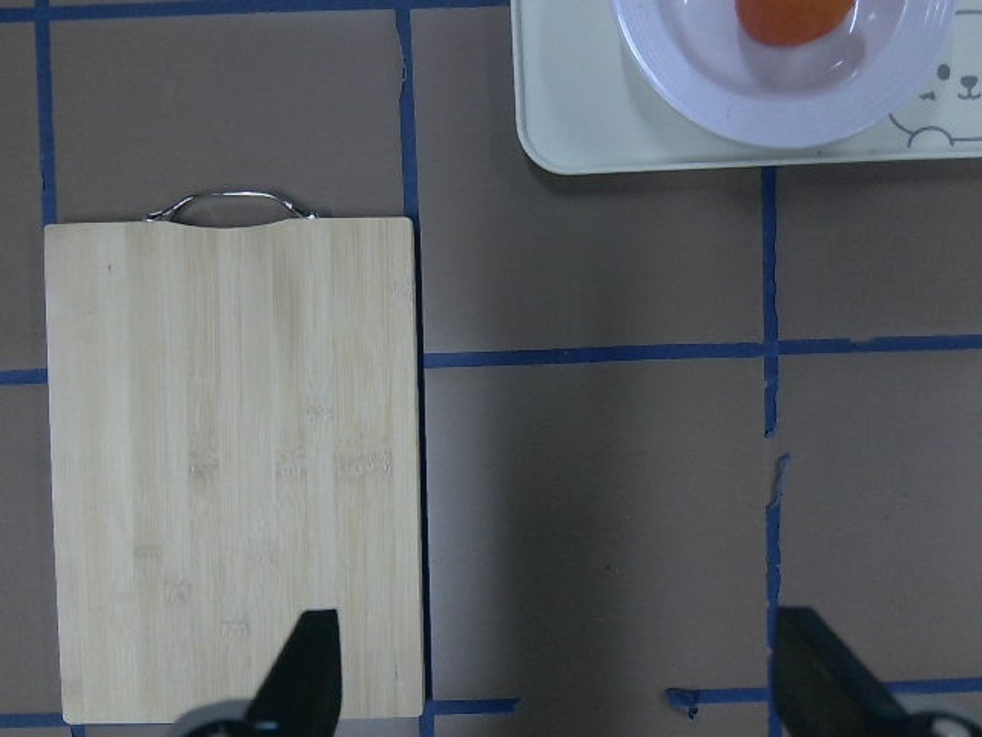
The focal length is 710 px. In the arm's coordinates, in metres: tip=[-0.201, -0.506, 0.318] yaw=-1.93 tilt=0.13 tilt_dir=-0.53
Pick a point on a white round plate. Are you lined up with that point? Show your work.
White round plate: pixel (806, 95)
Where the gripper would land: (508, 461)
Offset right in the picture ~ 0.206 m
Offset up in the picture ~ 0.241 m
Picture right, in the arm's axes = (cos(yaw), sin(yaw)) = (cos(-1.93), sin(-1.93)) = (-0.352, -0.936)
Picture up, in the arm's axes = (-sin(yaw), cos(yaw)) = (0.936, -0.352)
Move = offset right * picture right + offset up * picture up = 0.206 * (-0.352, -0.936) + 0.241 * (0.936, -0.352) = (0.153, -0.278) m
New position = tip + move = (-0.201, -0.506) + (0.153, -0.278) = (-0.048, -0.784) m
Length of the move = sqrt(0.153**2 + (-0.278)**2) = 0.317 m
Lined up (within 0.02 m)? 0.317 >= 0.02, so no
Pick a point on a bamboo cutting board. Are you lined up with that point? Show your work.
Bamboo cutting board: pixel (233, 367)
Where the gripper would land: (508, 461)
Offset right in the picture ~ -0.180 m
Offset up in the picture ~ 0.068 m
Picture right, in the arm's axes = (cos(yaw), sin(yaw)) = (cos(-1.93), sin(-1.93)) = (-0.352, -0.936)
Picture up, in the arm's axes = (-sin(yaw), cos(yaw)) = (0.936, -0.352)
Move = offset right * picture right + offset up * picture up = -0.180 * (-0.352, -0.936) + 0.068 * (0.936, -0.352) = (0.127, 0.145) m
New position = tip + move = (-0.201, -0.506) + (0.127, 0.145) = (-0.074, -0.361) m
Length of the move = sqrt(0.127**2 + 0.145**2) = 0.193 m
Lined up (within 0.02 m)? 0.193 >= 0.02, so no
